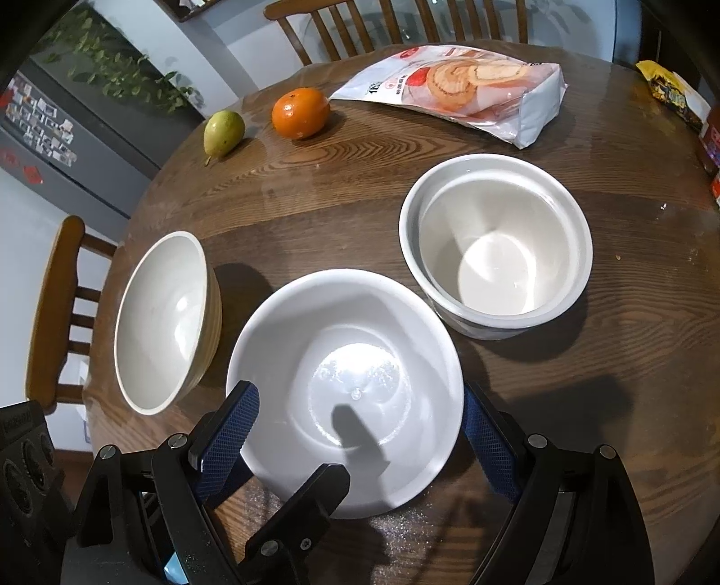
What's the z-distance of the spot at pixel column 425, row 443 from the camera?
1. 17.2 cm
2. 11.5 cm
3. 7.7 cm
2

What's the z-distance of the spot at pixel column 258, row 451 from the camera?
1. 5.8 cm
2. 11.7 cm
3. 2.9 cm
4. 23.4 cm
2

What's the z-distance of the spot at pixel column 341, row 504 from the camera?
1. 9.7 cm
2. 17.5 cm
1

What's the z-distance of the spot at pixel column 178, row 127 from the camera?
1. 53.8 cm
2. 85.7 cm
2

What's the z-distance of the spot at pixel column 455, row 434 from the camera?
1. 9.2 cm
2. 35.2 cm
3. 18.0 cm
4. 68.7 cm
1

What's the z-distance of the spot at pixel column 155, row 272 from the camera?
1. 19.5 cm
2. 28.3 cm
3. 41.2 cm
1

